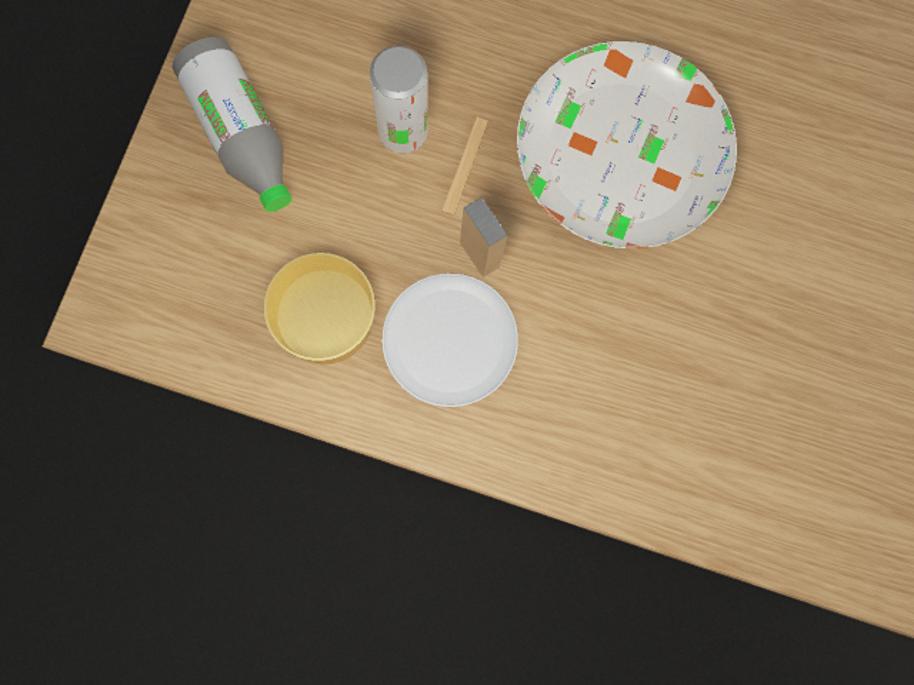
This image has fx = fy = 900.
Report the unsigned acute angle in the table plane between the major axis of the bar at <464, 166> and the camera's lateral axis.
Approx. 71°

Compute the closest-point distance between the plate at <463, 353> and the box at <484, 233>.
Approx. 0.007 m

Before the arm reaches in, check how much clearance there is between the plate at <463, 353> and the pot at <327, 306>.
Approx. 0.011 m

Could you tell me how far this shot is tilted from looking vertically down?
Approx. 11°

